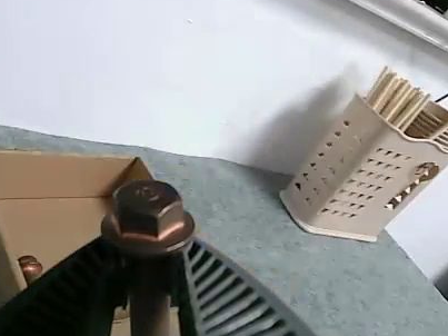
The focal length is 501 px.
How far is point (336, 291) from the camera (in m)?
0.528
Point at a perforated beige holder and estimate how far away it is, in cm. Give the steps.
Pixel: (371, 172)
Edge pixels: (304, 229), (431, 100)
Span in the image = √((431 − 304)² + (229 − 100)²) = 181 px
True span ≈ 20.6 cm
Depth = focal length × true span ÷ span in the image = 501 × 20.6 ÷ 181 = 57.0 cm
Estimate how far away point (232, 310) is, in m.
0.095
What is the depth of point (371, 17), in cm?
56.5
